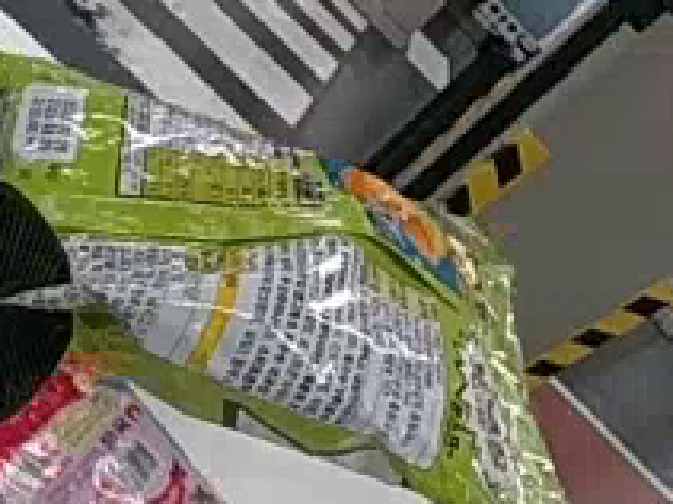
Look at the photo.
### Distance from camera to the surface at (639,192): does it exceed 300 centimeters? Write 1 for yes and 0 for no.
0

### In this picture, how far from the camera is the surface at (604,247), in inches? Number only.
85.1

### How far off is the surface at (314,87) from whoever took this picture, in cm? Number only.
373.1

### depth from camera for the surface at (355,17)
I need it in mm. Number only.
5794

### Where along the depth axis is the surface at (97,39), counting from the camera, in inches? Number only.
90.2

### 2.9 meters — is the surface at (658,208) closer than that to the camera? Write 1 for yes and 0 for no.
1

